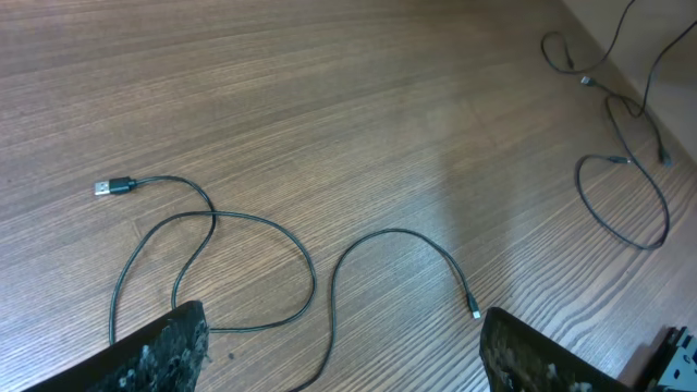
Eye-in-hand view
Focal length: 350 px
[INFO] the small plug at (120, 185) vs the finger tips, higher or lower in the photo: higher
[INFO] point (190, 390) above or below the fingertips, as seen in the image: below
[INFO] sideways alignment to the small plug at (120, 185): left 213 mm
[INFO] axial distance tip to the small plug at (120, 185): 226 mm
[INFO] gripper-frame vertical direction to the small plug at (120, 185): down
